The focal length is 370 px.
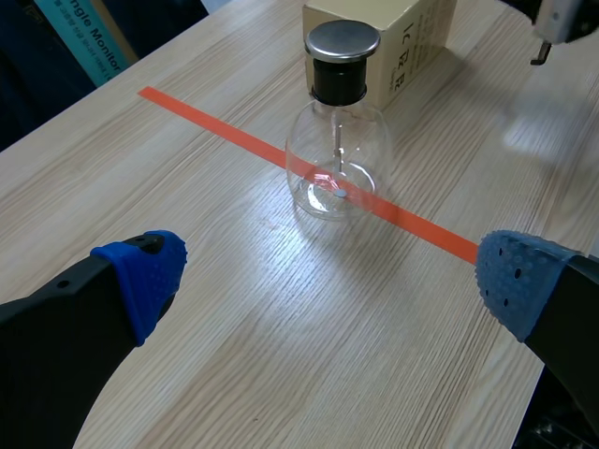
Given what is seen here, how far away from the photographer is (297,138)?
0.29 meters

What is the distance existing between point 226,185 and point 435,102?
0.26 metres

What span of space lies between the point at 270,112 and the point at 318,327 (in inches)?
10.51

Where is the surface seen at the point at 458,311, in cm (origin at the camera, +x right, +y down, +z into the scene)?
(12.2, 6.3, 28.8)

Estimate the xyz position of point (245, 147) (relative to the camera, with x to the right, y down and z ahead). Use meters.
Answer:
(-0.063, -0.094, 0.408)

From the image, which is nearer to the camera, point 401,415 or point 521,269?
point 521,269

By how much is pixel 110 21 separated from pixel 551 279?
0.65 m

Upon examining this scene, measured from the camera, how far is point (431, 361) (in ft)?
0.89

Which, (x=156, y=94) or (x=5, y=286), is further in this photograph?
(x=156, y=94)

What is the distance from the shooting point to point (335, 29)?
247mm

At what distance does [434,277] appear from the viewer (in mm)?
306

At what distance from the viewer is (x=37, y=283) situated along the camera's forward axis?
0.34 meters

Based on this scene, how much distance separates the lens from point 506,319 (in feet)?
0.32

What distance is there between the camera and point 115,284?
0.274 feet

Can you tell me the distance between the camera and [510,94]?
421 mm

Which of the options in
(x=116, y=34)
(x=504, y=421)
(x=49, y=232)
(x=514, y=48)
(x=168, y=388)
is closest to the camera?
(x=504, y=421)

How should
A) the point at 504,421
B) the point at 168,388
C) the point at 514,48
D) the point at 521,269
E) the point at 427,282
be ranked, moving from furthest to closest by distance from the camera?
the point at 514,48
the point at 427,282
the point at 168,388
the point at 504,421
the point at 521,269

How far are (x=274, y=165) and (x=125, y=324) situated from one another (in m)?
0.32

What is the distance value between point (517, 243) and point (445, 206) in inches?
10.53

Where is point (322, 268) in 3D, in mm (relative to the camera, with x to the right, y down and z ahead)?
(17, 32, 319)

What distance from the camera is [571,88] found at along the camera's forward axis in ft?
1.37

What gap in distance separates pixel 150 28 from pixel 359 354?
0.57 m

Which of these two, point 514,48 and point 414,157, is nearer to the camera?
point 414,157
